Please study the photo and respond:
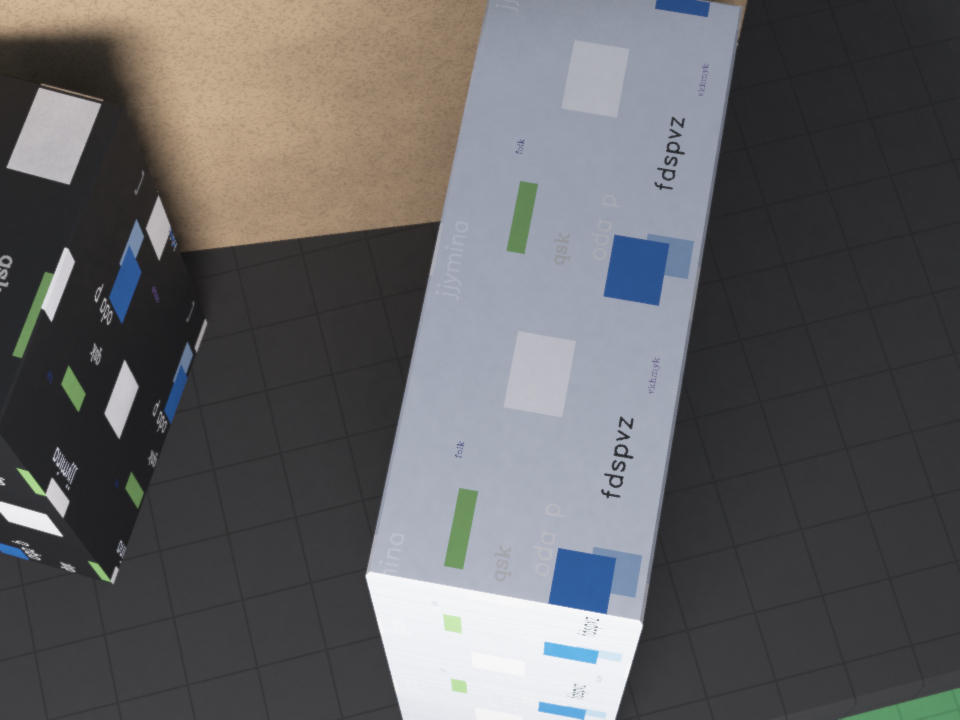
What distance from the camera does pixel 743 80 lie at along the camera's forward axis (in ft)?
2.46

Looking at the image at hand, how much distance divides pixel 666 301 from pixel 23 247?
6.90 inches

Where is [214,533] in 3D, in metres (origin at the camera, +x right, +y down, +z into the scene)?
(-0.090, 0.059, 0.692)

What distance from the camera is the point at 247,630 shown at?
68.0cm

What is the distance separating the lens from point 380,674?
675mm

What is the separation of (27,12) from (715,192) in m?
0.27

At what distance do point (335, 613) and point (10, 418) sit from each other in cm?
17.8

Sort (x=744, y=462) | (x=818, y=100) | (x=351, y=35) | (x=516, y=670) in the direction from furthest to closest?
(x=818, y=100) → (x=744, y=462) → (x=351, y=35) → (x=516, y=670)

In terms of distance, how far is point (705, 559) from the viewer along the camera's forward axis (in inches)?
27.05

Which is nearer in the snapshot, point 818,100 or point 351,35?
point 351,35

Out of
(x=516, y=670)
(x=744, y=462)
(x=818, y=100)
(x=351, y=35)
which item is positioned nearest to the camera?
(x=516, y=670)

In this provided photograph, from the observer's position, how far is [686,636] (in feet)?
2.23

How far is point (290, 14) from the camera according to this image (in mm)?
582

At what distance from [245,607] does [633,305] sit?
0.24 meters

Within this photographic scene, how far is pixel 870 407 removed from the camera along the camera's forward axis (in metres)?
0.70

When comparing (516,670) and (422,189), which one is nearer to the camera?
(516,670)

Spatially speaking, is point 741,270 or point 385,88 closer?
point 385,88

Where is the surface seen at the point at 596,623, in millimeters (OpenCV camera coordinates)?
(27, 61, 474)

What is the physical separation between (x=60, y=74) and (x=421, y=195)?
0.502ft

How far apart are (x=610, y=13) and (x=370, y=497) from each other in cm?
23.2

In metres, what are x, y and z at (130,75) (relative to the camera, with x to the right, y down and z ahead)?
(-0.103, -0.084, 0.603)

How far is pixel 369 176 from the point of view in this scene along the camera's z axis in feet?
2.26

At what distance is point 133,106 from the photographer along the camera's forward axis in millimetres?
621
